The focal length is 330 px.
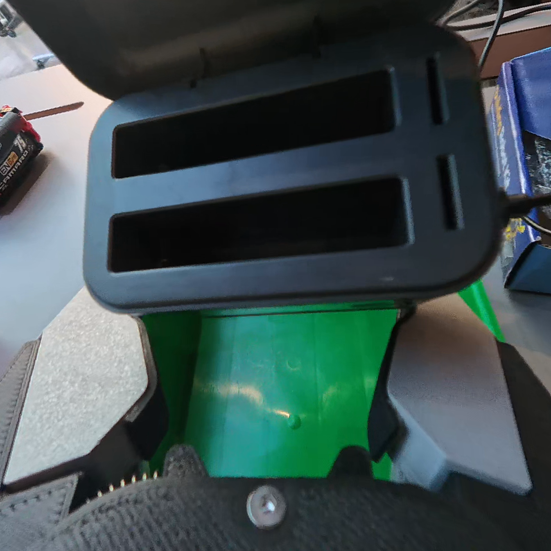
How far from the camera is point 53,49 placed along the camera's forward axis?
6.3cm

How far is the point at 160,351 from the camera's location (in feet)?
0.761

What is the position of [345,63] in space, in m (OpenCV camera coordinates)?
(0.013, -0.040, 0.063)

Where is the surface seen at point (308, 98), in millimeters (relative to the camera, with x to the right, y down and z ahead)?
(6, -35, 65)

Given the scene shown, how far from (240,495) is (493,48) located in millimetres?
585

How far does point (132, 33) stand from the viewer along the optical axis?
0.061 metres

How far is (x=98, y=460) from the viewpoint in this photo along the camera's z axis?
5.9cm

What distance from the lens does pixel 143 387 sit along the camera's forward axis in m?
0.072

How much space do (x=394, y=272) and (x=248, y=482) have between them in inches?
1.62

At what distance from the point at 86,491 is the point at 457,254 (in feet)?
0.245

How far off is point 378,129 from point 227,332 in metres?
0.238

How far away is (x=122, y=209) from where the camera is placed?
64 millimetres

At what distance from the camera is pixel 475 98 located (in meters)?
0.056

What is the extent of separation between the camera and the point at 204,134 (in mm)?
72

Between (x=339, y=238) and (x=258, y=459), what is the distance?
20.1cm

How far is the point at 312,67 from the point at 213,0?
0.021m

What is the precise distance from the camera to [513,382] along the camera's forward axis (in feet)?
0.245

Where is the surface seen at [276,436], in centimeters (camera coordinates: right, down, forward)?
(0.0, 11.3, 23.2)
